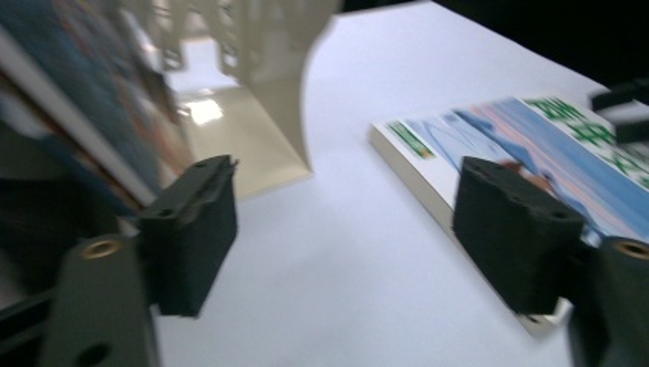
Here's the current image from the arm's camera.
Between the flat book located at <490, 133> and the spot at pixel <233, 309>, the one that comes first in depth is the spot at pixel <233, 309>.
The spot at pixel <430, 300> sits 19.9 centimeters from the camera.
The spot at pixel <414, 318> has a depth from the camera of 19.0 centimeters.
